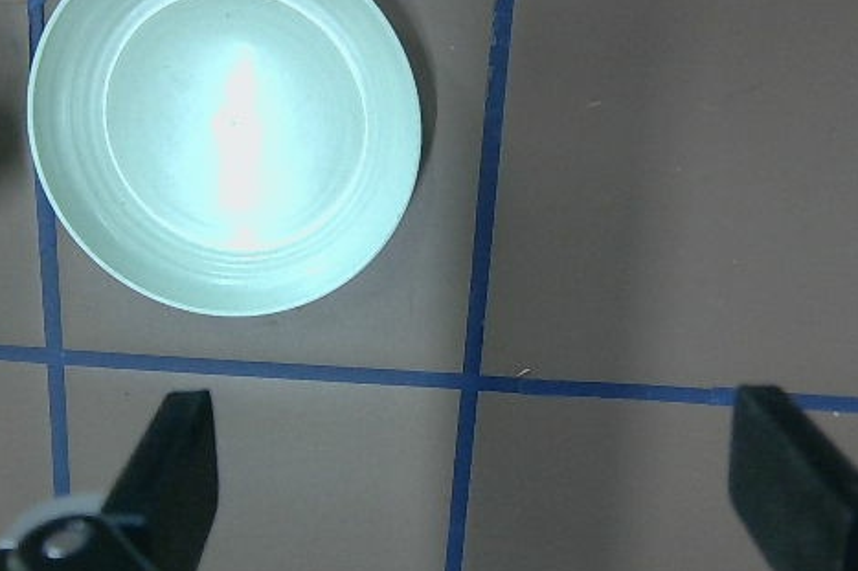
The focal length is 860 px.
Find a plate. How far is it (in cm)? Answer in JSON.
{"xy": [225, 103], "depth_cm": 44.8}
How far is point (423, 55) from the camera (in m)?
0.444
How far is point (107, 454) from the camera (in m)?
0.514
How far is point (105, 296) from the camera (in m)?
0.485
